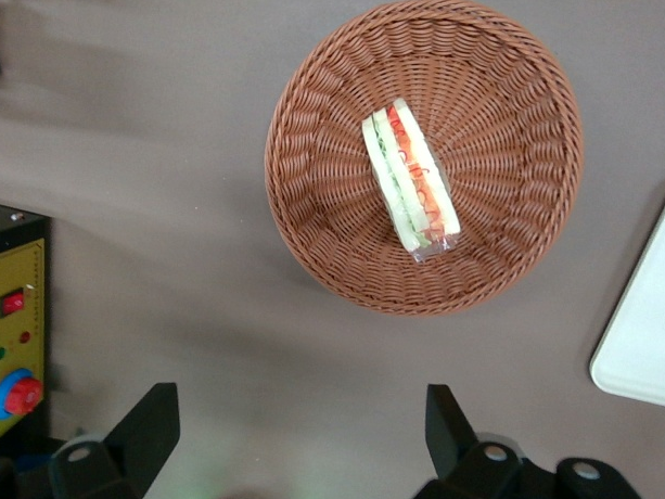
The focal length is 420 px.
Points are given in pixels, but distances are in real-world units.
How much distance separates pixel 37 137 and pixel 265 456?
48.5cm

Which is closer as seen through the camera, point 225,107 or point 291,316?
point 225,107

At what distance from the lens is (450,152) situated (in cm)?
41.7

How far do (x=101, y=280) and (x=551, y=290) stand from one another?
53.5cm

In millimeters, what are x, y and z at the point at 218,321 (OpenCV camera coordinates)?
(-141, 89, 521)

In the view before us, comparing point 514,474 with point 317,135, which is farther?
point 317,135

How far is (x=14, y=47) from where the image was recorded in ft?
1.456

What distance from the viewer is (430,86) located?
0.407 m

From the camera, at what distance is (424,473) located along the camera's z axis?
563mm

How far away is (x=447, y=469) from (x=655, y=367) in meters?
0.515

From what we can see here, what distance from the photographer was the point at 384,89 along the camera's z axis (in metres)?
0.412

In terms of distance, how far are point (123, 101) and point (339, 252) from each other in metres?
0.281

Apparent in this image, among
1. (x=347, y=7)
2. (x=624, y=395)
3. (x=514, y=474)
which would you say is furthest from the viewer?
(x=624, y=395)

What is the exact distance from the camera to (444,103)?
41.0 centimetres

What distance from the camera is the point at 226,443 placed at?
1.888ft

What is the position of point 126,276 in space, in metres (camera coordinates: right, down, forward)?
(-0.251, 0.032, 0.512)

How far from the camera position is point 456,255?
45.7 centimetres

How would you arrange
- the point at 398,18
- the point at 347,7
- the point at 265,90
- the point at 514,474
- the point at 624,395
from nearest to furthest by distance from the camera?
1. the point at 514,474
2. the point at 398,18
3. the point at 347,7
4. the point at 265,90
5. the point at 624,395

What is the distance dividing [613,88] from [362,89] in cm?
24.5

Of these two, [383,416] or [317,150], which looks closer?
[317,150]

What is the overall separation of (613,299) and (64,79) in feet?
2.129

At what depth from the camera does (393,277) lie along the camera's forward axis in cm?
45.8

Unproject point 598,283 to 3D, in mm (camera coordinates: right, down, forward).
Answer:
(299, 38, 466)
